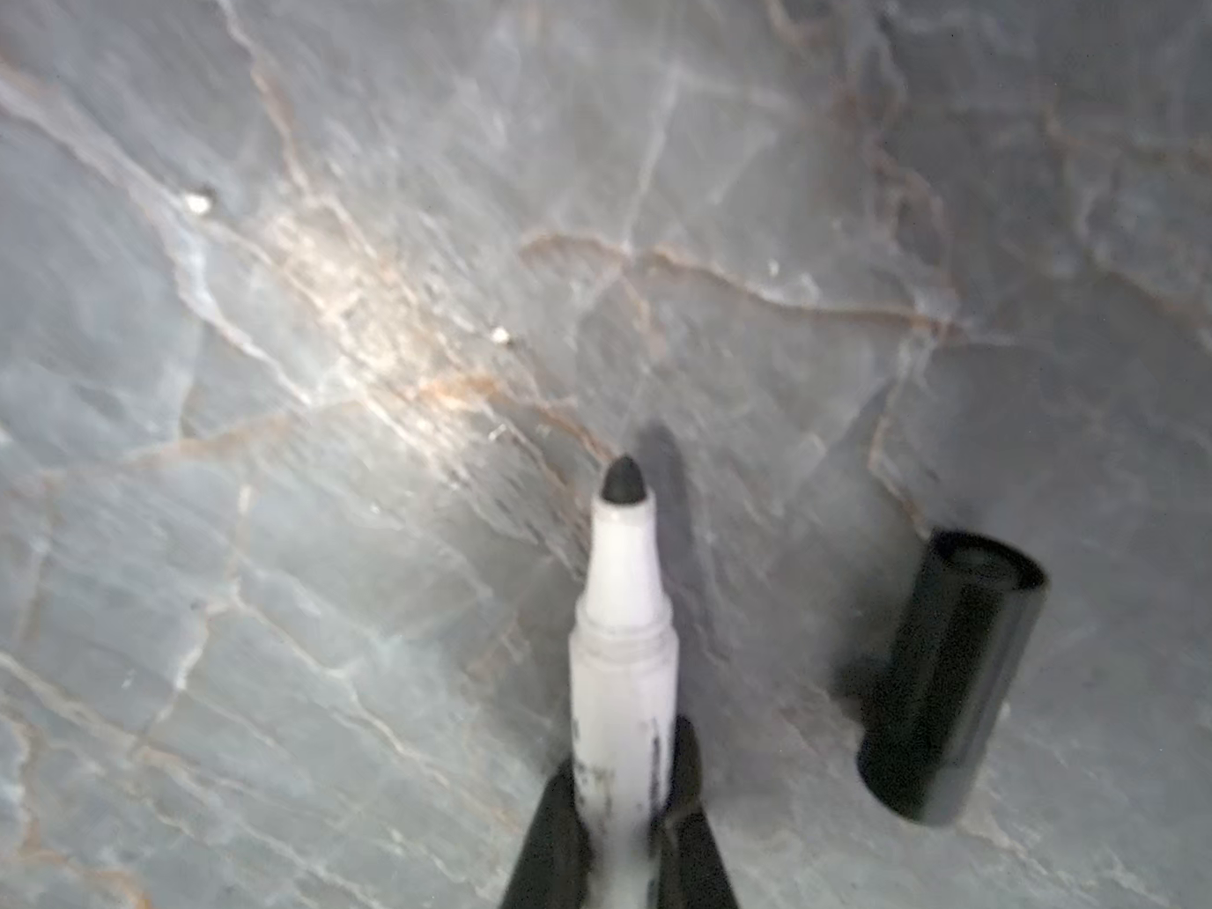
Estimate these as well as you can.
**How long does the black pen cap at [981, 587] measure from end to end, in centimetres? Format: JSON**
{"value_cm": 3.5}

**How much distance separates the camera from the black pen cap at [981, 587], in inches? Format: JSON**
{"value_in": 2.6}

